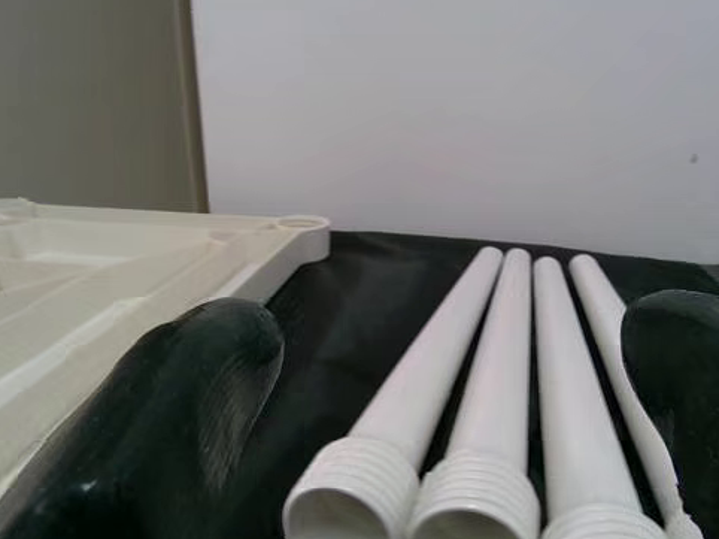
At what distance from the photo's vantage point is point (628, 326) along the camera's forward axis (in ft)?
0.315

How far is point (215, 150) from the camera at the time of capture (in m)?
0.730

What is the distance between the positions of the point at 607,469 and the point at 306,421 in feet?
0.508

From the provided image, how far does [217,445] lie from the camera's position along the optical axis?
7.5cm

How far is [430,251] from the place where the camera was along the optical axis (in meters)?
0.637

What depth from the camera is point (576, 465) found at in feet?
0.756

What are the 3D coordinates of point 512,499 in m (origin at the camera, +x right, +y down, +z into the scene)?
(0.055, 0.083, 0.214)

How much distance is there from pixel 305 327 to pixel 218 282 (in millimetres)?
133

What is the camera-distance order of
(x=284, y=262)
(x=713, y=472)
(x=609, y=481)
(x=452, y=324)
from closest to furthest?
(x=713, y=472) < (x=609, y=481) < (x=452, y=324) < (x=284, y=262)

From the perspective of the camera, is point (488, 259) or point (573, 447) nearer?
point (573, 447)

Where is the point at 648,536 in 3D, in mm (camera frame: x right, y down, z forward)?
(95, 88, 193)

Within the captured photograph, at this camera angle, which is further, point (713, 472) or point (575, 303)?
point (575, 303)

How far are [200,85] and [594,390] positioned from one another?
1.912 ft

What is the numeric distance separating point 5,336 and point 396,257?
0.348 meters

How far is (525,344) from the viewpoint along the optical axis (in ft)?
1.231

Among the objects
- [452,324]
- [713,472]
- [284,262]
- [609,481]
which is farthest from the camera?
[284,262]

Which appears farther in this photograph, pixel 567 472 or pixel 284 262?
pixel 284 262

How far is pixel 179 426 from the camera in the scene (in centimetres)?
6.6

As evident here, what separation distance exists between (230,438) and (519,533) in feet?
0.509

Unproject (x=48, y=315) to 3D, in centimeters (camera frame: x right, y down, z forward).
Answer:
(-22.3, 3.3, 44.7)

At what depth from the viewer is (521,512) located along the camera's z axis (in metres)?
0.209

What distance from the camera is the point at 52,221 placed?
25.78 inches

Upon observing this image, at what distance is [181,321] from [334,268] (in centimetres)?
51.2
